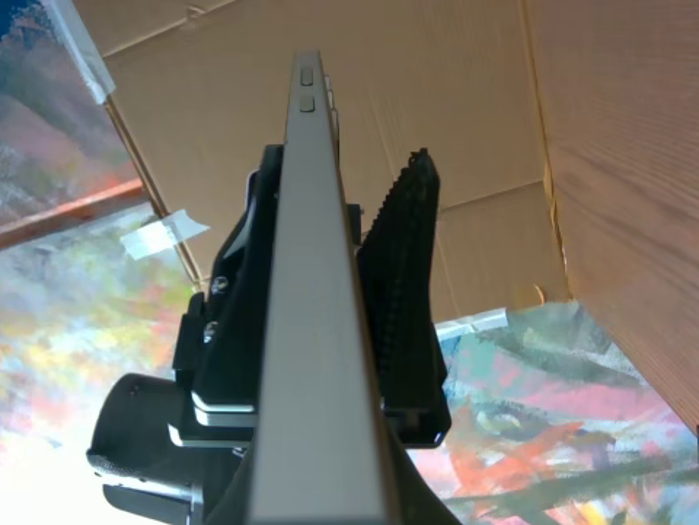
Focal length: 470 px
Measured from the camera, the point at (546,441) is 0.977 m away.
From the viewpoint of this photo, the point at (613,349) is 0.883 m away.
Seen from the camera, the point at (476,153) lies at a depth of 0.722 m.
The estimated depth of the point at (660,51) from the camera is 0.381 m.
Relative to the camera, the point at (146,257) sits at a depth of 0.794 m.
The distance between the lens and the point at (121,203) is 0.753 m.
